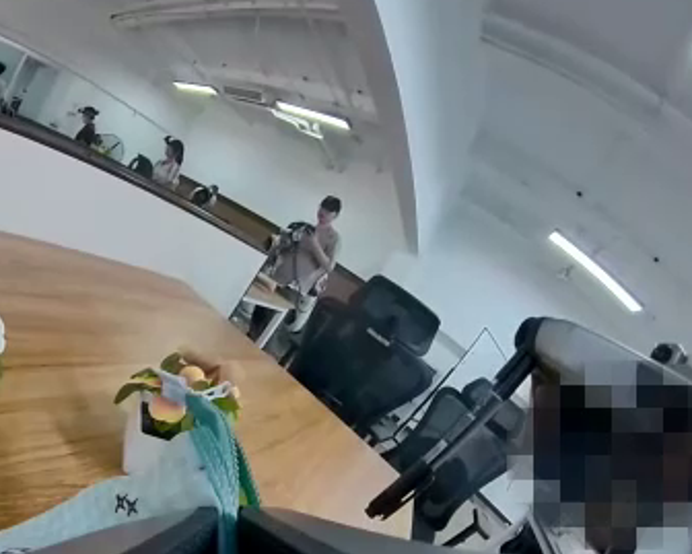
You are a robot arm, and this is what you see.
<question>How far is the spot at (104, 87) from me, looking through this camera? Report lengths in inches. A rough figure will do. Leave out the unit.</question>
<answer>160</answer>
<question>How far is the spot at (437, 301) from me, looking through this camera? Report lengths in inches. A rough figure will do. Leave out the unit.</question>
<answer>176</answer>
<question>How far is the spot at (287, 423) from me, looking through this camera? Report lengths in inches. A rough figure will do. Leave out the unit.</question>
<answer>22</answer>
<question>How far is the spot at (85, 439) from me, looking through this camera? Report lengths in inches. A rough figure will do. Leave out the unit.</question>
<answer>8</answer>
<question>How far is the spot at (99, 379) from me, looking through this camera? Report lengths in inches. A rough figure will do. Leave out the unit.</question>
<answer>11</answer>
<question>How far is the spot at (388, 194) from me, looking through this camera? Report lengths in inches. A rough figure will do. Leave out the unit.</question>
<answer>192</answer>
